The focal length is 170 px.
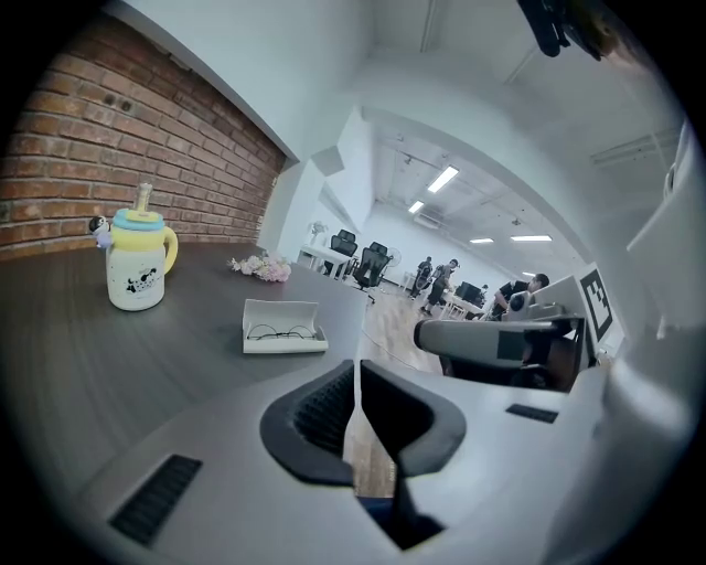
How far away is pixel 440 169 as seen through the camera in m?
2.83

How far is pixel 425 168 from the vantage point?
3063mm

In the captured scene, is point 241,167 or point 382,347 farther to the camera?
point 382,347

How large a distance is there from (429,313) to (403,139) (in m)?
4.07

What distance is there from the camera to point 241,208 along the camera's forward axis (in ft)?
2.97

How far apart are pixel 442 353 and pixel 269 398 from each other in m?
0.22

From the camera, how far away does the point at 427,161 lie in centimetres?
277.6

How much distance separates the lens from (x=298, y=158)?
1.03m

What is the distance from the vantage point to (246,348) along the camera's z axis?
0.764 feet

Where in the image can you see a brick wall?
(109,144)

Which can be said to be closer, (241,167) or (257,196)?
(241,167)

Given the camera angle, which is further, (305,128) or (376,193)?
(376,193)

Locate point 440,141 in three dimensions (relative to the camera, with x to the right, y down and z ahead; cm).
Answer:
(76.6, -123.3, 112.0)

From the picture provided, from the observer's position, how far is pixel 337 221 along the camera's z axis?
313.9 cm

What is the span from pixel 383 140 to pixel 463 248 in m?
4.14

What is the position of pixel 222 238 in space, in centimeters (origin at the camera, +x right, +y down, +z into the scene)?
(-81.4, -25.9, 85.5)

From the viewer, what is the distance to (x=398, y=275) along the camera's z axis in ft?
16.92

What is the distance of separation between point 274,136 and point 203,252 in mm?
786
